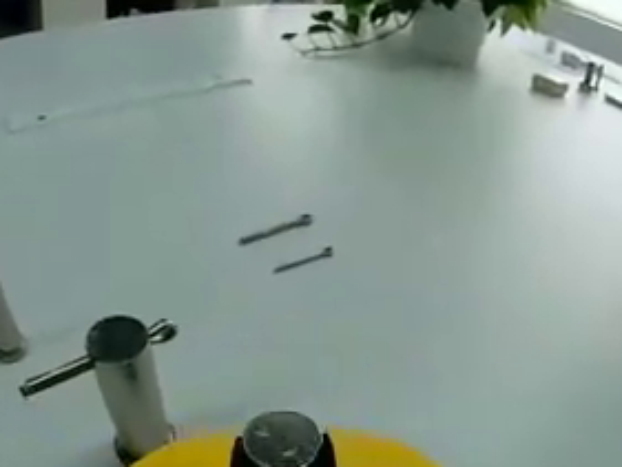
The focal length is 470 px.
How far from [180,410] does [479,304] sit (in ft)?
0.562

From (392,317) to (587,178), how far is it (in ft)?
1.097

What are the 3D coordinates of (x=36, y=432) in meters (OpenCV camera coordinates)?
(-0.111, 0.082, 0.155)

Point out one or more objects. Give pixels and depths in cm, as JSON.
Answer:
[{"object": "cotter pin", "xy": [63, 375], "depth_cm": 11.7}]

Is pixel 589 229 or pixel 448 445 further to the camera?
pixel 589 229

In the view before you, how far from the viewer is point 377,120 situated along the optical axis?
0.481 metres

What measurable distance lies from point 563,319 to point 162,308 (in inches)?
8.95

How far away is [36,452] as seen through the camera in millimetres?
148

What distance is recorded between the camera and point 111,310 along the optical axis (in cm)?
21.9

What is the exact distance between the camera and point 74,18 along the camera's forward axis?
7.624 feet

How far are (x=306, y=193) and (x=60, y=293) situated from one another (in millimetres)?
182

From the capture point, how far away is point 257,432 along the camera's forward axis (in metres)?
0.110

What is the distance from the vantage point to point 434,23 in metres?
0.718

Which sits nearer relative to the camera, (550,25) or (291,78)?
(291,78)

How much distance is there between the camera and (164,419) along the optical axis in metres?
0.150

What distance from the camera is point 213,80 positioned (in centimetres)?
54.4

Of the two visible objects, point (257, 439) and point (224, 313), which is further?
point (224, 313)

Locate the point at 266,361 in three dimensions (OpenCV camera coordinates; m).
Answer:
(-0.020, 0.058, 0.207)
